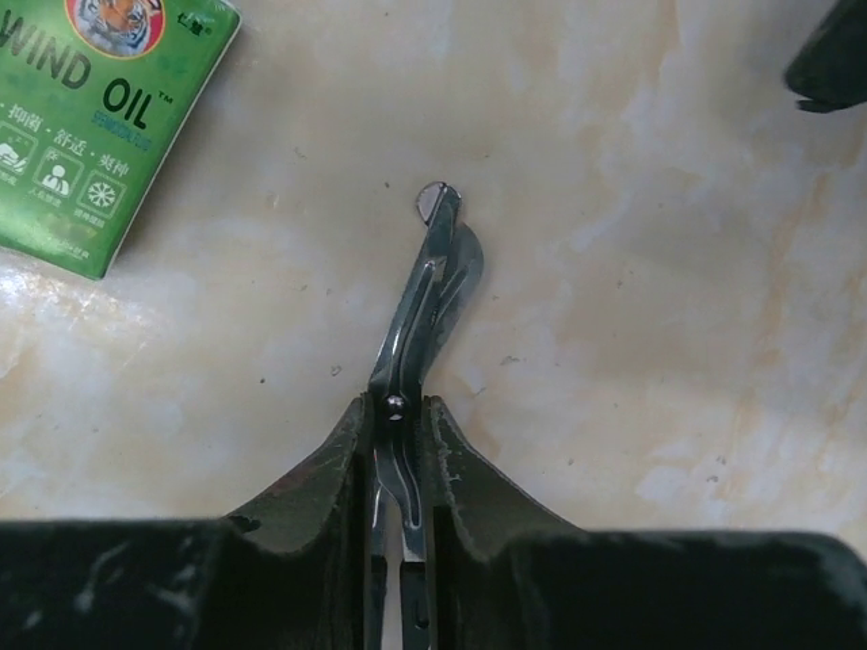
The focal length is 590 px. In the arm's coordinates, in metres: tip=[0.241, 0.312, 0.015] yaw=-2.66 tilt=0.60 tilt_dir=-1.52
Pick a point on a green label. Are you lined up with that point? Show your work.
Green label: pixel (77, 73)
Going straight down, the gripper lands at: (394, 401)
Error right in the picture ≈ -0.060 m
Error up in the picture ≈ 0.075 m
Picture right, in the arm's axes = (cos(yaw), sin(yaw)) = (cos(-2.66), sin(-2.66)) = (-0.886, -0.463)
Picture up, in the arm's axes = (-sin(yaw), cos(yaw)) = (0.463, -0.886)
Move = error right × picture right + error up × picture up = -0.060 × (-0.886, -0.463) + 0.075 × (0.463, -0.886) = (0.088, -0.039) m
Target = tip + move = (0.241, 0.312) + (0.088, -0.039) = (0.329, 0.273) m
Distance to move = √(0.088² + (-0.039)²) = 0.096 m
Lined up (within 0.02 m)? 0.096 ≥ 0.02, so no
